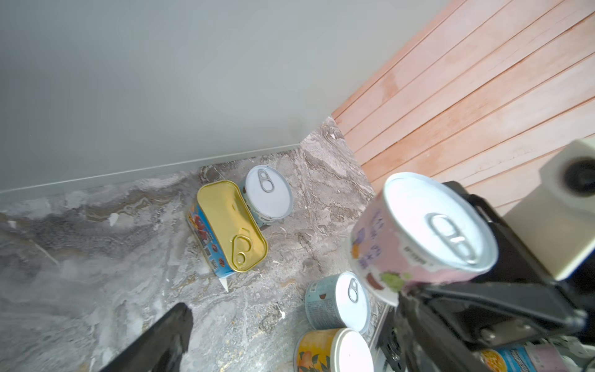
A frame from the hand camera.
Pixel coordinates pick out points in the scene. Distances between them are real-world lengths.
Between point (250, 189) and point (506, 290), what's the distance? Roughly 23.3 cm.
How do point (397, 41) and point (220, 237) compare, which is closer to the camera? Point (220, 237), by the look of it.
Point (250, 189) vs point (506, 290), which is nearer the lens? Point (506, 290) is closer to the camera.
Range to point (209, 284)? Roughly 24.2 cm.
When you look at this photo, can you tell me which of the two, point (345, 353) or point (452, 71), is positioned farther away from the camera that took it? Point (452, 71) is further away.
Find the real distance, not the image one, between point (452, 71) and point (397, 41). Roughly 41.3 cm in a straight line.
